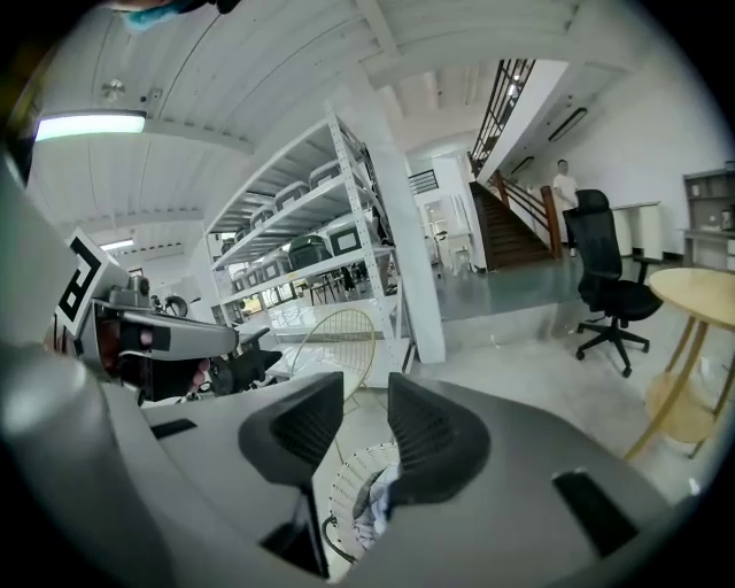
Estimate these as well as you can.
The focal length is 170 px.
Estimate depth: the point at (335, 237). about 1.1 meters
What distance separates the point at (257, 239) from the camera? about 1.4 meters
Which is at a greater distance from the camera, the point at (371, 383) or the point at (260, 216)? the point at (260, 216)
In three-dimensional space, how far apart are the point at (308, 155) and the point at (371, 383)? about 1.7 meters
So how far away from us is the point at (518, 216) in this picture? about 3.2 meters
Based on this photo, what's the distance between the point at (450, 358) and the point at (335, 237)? about 1.3 meters
